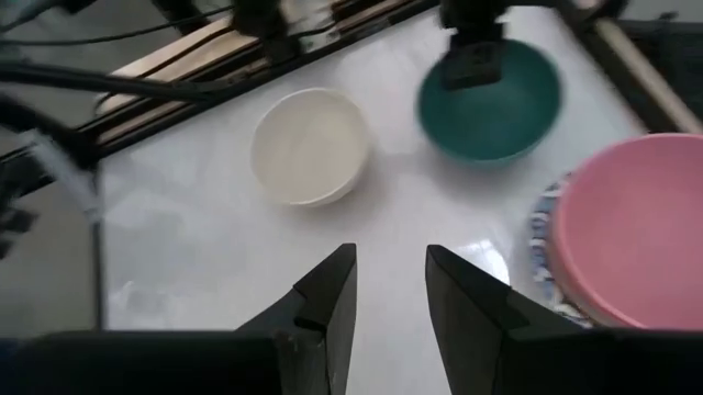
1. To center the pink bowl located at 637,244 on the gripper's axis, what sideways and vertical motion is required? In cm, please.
Right 22.5 cm / down 8.3 cm.
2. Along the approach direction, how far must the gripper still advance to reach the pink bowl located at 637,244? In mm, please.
Around 168 mm.
